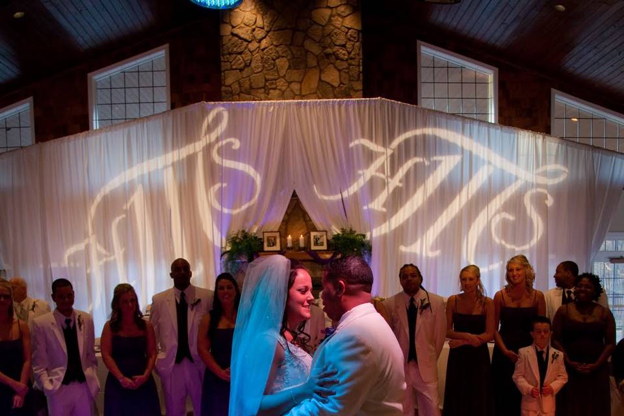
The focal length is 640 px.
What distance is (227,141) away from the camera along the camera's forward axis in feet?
25.0

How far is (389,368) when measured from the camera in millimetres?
2311

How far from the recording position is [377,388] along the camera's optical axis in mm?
2322

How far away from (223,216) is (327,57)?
2.42 metres

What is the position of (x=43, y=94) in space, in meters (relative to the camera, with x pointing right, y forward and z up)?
(-3.84, 9.16, 1.62)

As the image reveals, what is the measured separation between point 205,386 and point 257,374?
8.41 ft

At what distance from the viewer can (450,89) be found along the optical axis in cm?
942

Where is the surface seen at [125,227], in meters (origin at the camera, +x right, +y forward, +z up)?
(-2.26, 7.76, -0.23)

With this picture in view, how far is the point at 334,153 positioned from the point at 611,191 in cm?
381

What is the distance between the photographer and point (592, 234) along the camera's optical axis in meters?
8.27

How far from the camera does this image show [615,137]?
9.53m

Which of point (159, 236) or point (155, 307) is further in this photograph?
point (159, 236)

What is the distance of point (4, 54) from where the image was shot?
7.90 meters

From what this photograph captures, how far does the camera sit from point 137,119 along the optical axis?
784cm

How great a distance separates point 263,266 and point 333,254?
4.95 meters

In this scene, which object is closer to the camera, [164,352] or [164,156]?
[164,352]

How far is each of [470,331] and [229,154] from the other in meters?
3.66

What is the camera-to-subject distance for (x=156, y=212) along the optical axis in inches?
301

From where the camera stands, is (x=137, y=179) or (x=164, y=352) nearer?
(x=164, y=352)

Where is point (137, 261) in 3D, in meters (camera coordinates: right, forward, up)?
(-2.10, 7.69, -0.64)

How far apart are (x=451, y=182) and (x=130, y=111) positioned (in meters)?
4.71
